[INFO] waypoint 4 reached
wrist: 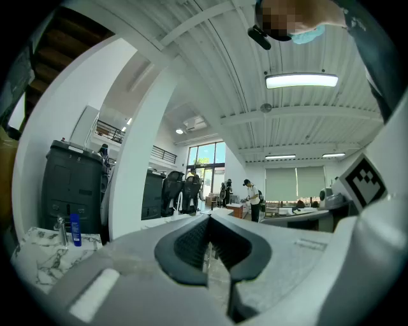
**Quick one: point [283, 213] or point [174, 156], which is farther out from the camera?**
point [174, 156]

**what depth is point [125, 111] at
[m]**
4.25 m

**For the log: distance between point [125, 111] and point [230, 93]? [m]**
6.10 m

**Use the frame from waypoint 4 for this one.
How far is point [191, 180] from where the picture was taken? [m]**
2.12 m

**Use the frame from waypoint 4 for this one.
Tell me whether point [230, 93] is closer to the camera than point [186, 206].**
yes

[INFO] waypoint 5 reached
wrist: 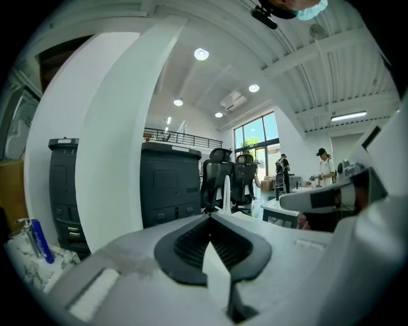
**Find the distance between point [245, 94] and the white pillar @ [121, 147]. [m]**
6.11 m

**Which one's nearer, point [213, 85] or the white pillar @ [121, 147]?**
the white pillar @ [121, 147]

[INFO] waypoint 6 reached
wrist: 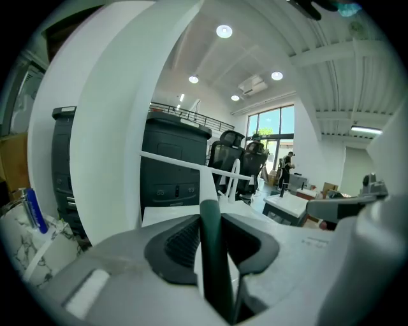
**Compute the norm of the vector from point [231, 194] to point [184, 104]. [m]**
6.45 m

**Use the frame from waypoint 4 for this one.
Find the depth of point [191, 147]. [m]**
7.78 m

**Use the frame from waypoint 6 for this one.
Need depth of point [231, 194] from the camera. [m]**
0.36 m

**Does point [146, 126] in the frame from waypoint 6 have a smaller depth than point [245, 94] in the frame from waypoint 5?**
yes

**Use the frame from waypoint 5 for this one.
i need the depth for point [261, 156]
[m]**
5.14 m

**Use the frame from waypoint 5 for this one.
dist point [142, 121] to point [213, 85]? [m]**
5.58 m

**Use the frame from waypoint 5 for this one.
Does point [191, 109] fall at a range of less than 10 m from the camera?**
yes

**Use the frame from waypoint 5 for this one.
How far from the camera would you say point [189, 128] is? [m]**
6.20 m

